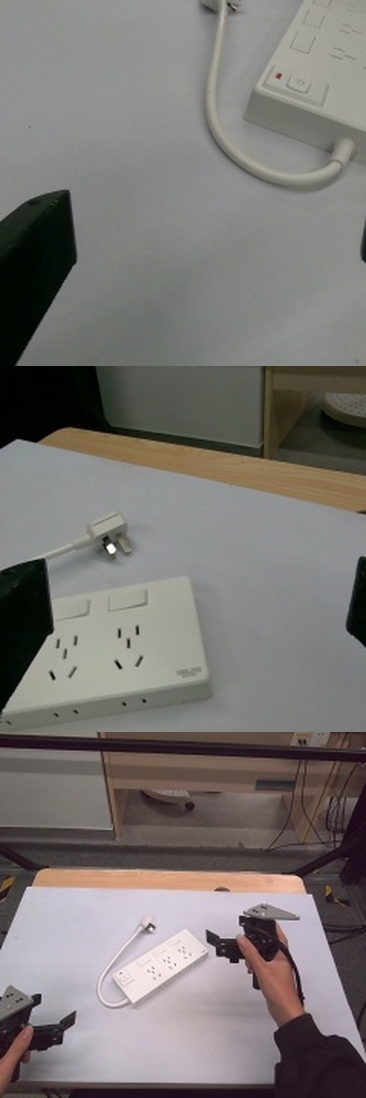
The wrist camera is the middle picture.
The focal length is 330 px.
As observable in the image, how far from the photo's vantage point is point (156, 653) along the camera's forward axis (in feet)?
0.695

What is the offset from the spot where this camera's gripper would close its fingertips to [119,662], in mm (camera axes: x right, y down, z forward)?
(-45, 66, 97)

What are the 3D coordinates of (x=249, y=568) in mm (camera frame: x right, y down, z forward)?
(56, 16, 286)

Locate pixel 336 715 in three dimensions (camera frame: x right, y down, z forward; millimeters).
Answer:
(89, 98, 196)

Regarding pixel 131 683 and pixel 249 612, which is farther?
pixel 249 612

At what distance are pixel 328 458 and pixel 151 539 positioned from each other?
134.0 centimetres

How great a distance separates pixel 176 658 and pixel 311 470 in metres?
0.310

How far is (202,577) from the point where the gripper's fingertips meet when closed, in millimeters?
174

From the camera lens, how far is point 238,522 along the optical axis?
330 mm

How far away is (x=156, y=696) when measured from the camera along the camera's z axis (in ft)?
0.657

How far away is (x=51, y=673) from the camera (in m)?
0.211

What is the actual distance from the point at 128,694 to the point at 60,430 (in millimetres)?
552

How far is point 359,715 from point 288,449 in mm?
1500

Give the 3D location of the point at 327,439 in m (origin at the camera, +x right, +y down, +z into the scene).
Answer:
(0.663, -0.503, 1.546)

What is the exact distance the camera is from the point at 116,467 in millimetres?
440

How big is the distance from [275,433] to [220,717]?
145.2 centimetres

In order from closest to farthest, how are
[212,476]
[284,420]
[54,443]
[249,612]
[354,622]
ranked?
1. [354,622]
2. [249,612]
3. [212,476]
4. [54,443]
5. [284,420]

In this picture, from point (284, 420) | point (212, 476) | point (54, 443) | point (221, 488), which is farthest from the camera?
point (284, 420)

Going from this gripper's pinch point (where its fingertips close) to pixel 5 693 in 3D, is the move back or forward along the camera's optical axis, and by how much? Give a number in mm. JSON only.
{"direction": "back", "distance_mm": 43}

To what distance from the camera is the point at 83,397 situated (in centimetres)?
138.4

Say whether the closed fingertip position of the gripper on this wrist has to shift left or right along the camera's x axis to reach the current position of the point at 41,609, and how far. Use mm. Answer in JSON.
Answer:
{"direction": "left", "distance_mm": 42}

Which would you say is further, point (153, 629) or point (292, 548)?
point (292, 548)

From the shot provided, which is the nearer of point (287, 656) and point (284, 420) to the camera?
point (287, 656)

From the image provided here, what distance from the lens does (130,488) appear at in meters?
0.399

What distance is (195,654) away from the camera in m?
0.208

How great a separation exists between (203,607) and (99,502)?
0.642 ft

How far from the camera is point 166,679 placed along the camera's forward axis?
7.83 inches
